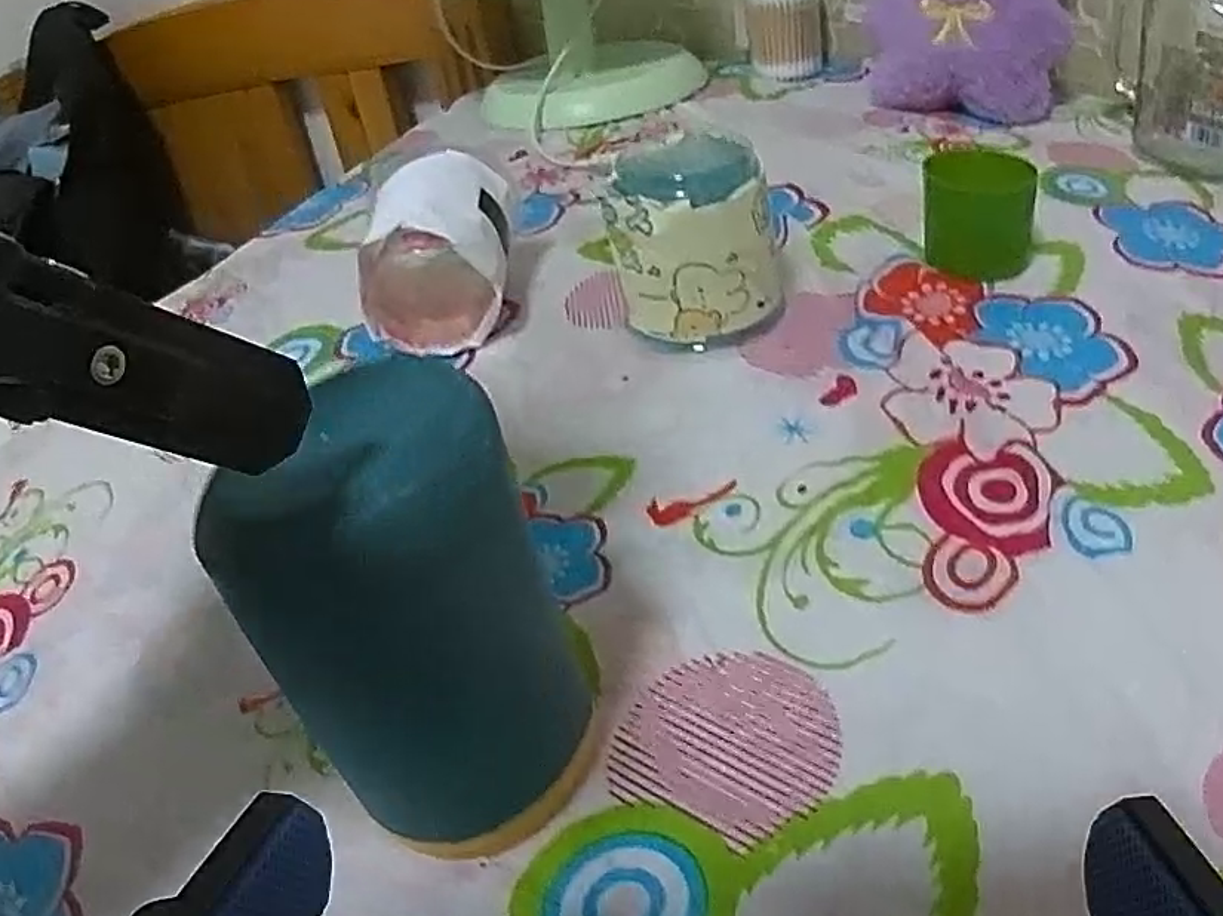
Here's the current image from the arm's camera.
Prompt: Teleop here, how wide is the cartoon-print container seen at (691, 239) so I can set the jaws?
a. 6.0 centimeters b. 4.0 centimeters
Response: a.

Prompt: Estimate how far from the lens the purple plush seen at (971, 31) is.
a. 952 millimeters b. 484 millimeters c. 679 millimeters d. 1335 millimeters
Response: b.

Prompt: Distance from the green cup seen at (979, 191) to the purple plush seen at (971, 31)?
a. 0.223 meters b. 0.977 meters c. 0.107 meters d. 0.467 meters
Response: a.

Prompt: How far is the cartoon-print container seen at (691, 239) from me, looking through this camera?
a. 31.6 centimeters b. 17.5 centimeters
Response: a.

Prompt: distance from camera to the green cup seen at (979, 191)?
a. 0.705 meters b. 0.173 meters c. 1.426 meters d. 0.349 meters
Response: d.

